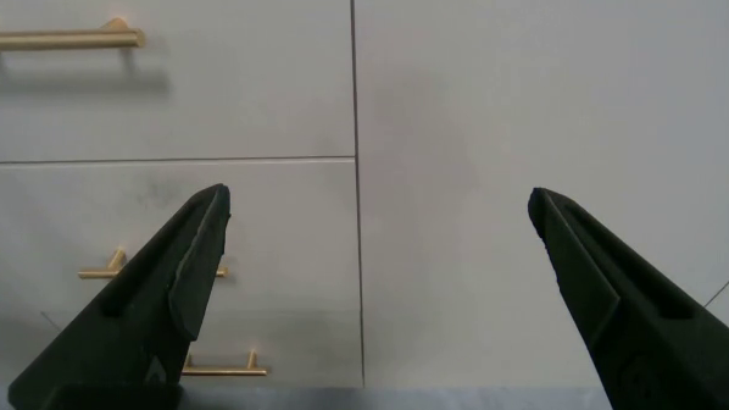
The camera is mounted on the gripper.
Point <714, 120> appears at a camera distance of 30 centimeters.
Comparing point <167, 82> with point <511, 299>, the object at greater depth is point <511, 299>.
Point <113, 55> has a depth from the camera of 25 centimeters.
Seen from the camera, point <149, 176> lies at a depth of 33 centimeters.
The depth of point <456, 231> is 38 centimeters.
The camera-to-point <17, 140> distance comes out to 30 centimeters.
